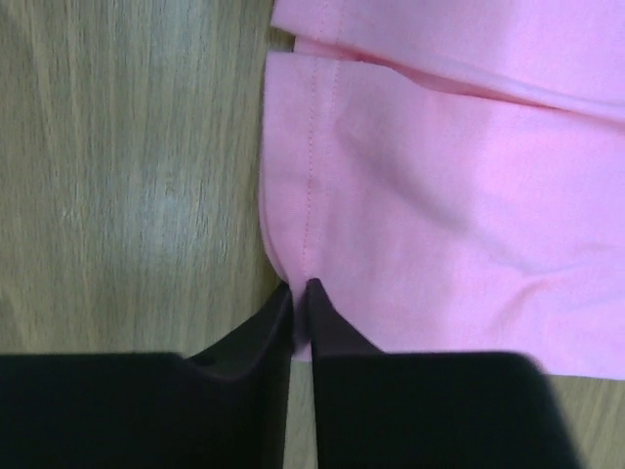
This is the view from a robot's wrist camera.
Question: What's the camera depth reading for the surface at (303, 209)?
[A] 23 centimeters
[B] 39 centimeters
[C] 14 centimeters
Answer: C

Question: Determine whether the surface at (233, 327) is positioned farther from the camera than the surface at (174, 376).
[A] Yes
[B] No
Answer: A

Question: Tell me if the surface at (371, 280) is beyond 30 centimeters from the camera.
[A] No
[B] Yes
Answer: A

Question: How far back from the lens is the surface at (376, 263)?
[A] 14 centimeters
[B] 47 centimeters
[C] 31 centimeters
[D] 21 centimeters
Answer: A

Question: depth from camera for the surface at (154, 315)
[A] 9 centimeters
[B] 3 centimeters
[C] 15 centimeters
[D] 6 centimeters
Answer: C

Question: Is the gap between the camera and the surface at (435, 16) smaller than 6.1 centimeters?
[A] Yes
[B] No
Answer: B

